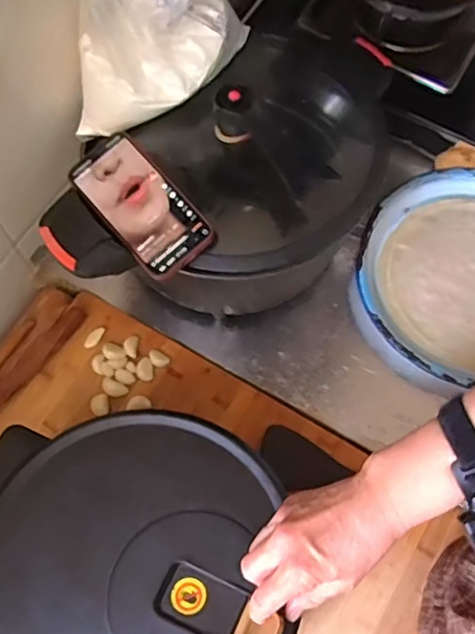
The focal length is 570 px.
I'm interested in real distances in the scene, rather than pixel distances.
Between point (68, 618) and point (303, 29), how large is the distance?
0.747 metres

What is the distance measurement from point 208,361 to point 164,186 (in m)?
0.209

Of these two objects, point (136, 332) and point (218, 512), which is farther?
point (136, 332)

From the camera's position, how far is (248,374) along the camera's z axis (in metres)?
0.687

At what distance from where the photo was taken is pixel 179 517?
0.496 metres

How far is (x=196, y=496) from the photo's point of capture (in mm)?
504

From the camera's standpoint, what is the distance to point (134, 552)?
19.04 inches

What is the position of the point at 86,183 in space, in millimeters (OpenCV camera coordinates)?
(-155, -133, 616)

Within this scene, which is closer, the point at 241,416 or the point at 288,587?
the point at 288,587

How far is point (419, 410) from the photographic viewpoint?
66.2cm

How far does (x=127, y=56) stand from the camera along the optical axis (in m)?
0.593

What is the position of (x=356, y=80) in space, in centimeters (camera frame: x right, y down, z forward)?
(14.3, -27.4, 70.6)

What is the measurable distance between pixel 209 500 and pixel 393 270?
401mm

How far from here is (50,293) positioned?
0.732 meters

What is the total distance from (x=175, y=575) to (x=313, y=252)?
0.341 meters

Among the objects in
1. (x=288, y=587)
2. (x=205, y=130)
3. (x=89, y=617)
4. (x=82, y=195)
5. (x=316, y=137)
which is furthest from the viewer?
(x=316, y=137)

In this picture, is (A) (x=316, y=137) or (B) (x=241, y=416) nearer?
(B) (x=241, y=416)

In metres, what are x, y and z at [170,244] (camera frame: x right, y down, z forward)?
(-0.065, -0.068, 0.579)

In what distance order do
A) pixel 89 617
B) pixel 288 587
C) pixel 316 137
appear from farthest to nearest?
pixel 316 137 > pixel 89 617 > pixel 288 587

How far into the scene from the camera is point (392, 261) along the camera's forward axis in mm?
747

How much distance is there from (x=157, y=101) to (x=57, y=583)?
47.2cm

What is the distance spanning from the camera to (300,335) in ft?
2.324

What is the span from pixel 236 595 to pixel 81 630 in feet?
0.440
